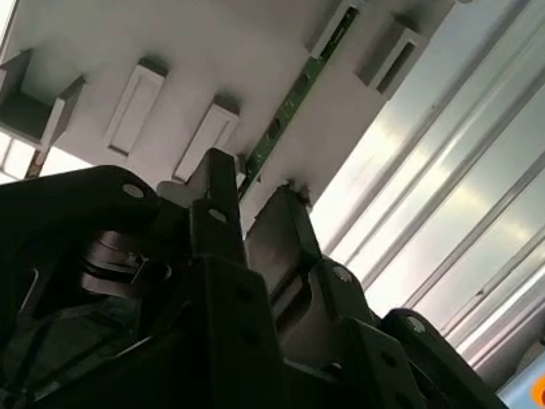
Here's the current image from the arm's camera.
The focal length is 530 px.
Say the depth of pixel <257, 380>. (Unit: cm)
7.3 centimeters
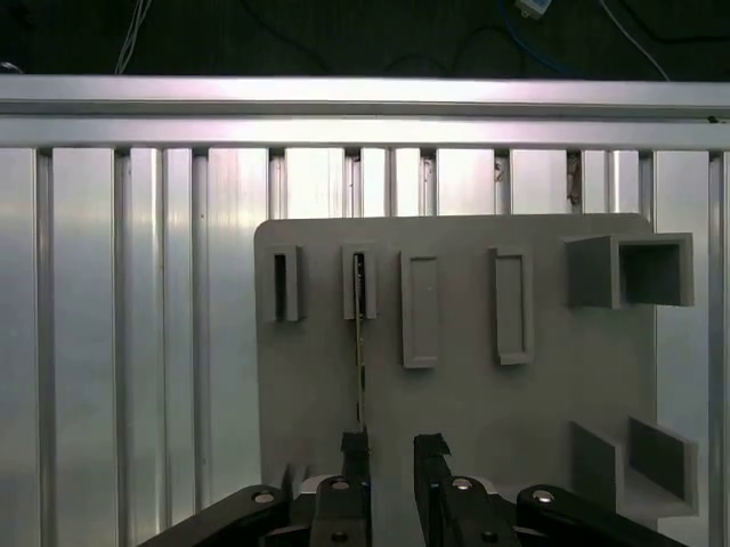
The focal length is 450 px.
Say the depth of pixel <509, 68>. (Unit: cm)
107.9 centimeters
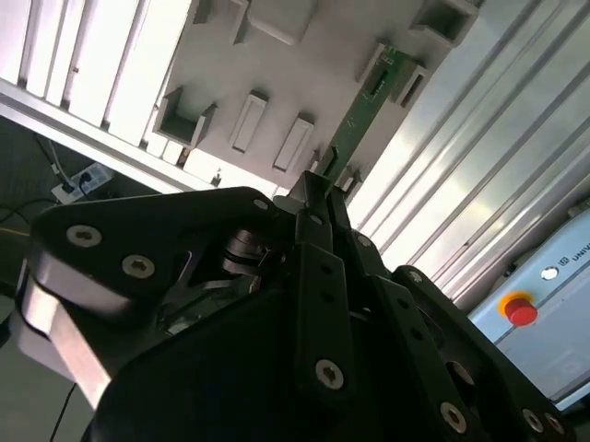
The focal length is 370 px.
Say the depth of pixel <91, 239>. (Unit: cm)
7.2 centimeters
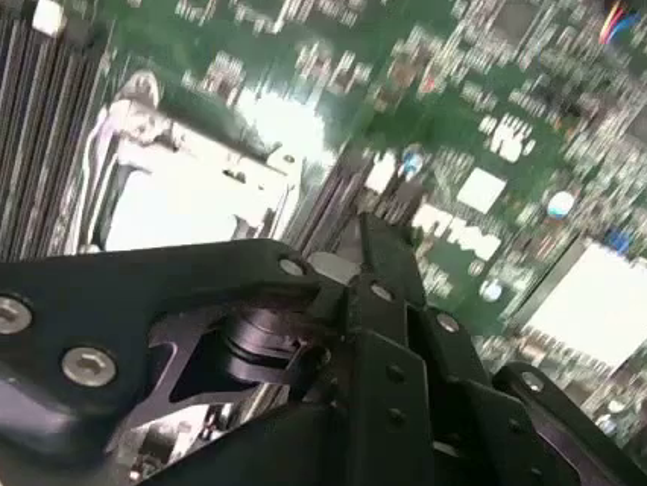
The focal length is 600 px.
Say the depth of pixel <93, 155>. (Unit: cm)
22.7 centimeters
